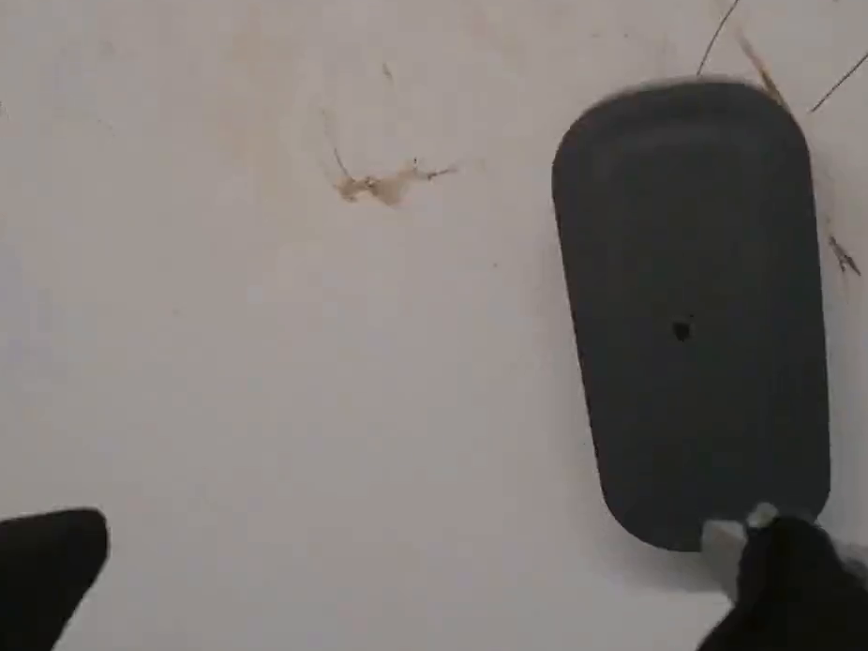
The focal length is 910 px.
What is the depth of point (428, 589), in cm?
30.1
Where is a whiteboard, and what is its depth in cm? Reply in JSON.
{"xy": [125, 182], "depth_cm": 27.3}
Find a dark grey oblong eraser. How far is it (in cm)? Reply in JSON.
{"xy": [682, 182], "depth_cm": 20.6}
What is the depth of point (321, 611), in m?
0.318
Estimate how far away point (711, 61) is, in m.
0.216
